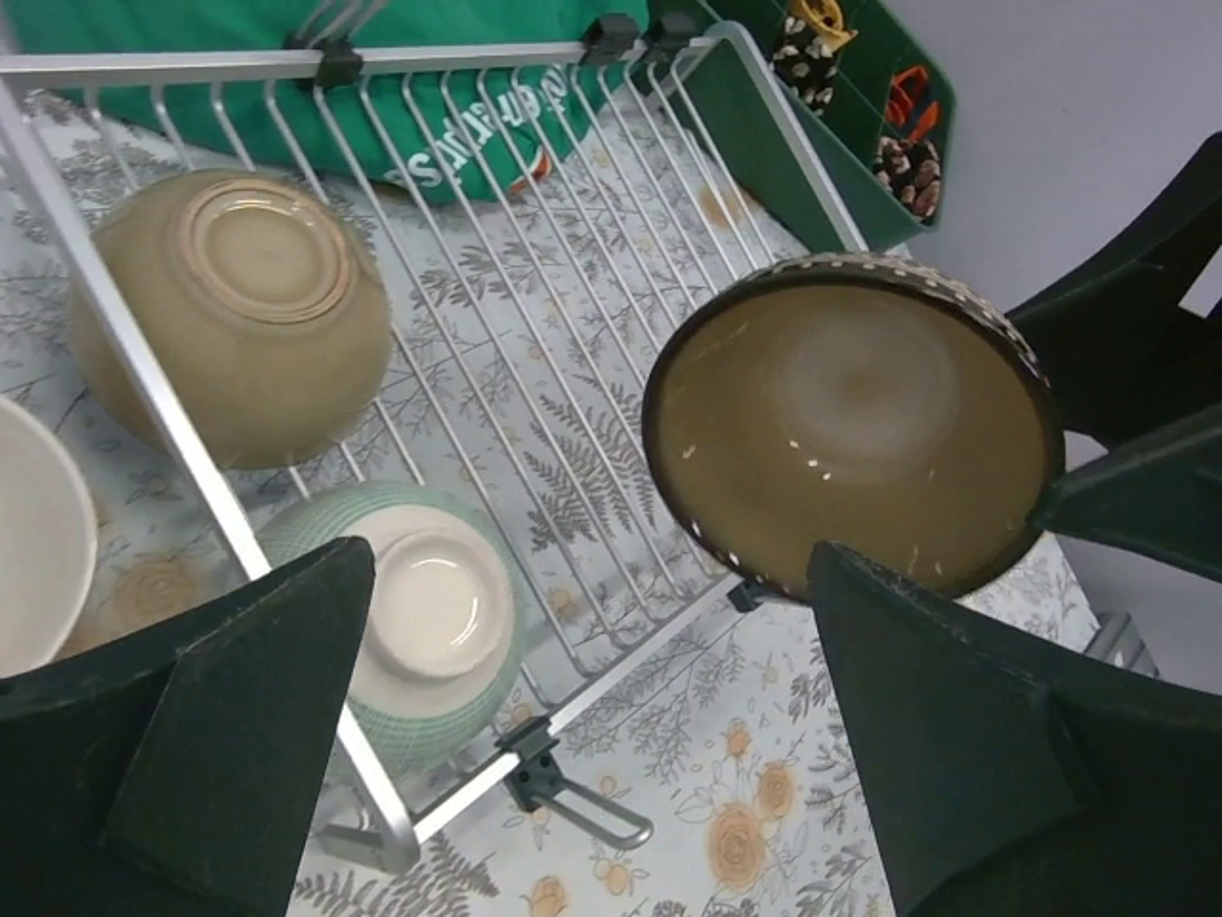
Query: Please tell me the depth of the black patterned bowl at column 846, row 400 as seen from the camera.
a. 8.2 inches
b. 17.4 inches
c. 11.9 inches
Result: a
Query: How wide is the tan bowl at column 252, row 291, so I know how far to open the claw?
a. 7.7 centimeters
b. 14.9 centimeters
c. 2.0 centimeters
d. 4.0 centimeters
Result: a
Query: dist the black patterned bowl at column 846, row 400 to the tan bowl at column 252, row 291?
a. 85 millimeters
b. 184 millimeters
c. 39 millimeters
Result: b
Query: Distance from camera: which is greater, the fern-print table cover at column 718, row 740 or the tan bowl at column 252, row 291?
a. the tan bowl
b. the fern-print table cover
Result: b
